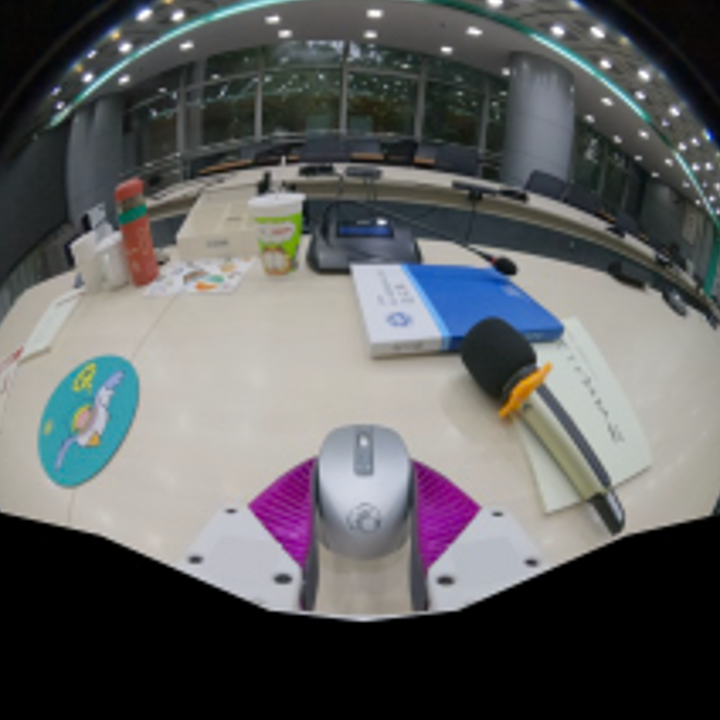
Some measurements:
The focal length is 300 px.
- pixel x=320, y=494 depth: 14.0 cm.
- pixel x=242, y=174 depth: 169.9 cm.
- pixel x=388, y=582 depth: 16.9 cm.
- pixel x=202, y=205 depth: 56.1 cm.
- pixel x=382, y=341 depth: 32.7 cm.
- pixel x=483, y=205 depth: 143.8 cm.
